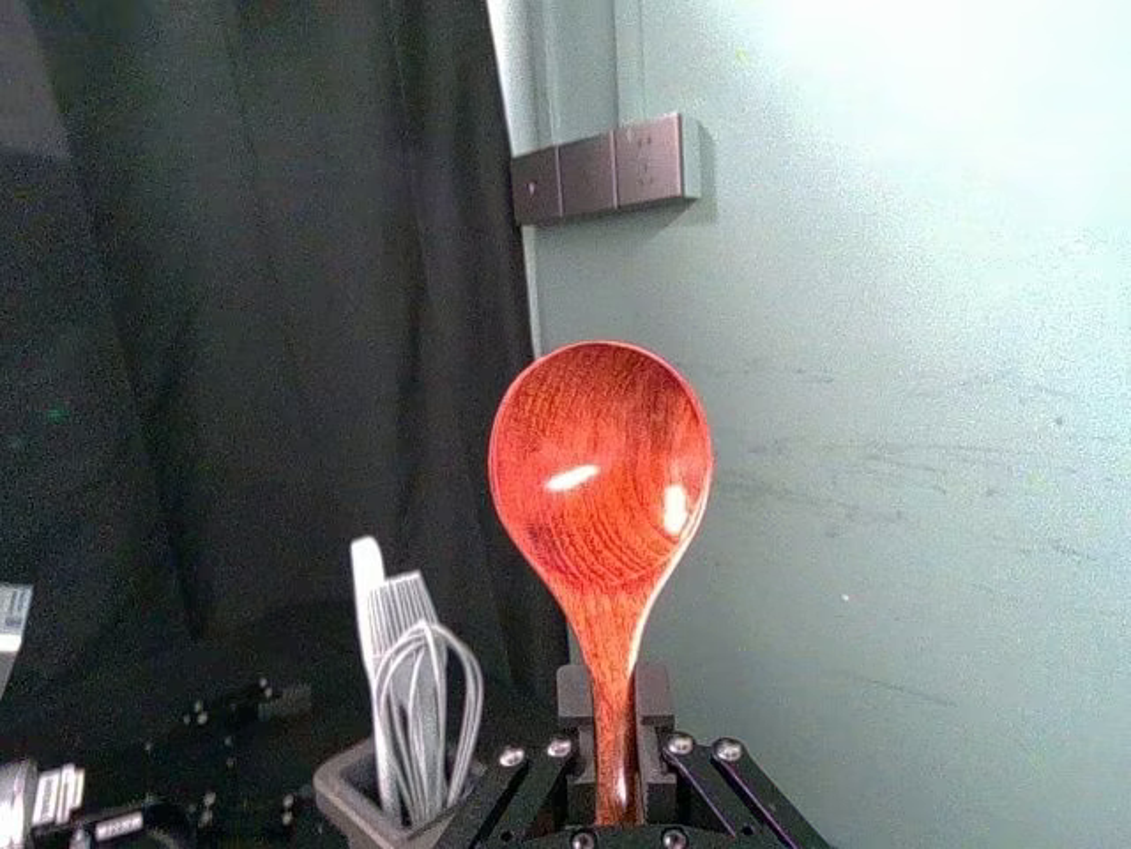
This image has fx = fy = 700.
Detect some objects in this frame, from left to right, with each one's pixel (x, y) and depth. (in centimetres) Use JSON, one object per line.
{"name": "black curtain", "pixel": [265, 310], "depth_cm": 82.2}
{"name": "gray utensil holder", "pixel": [345, 786], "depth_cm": 31.6}

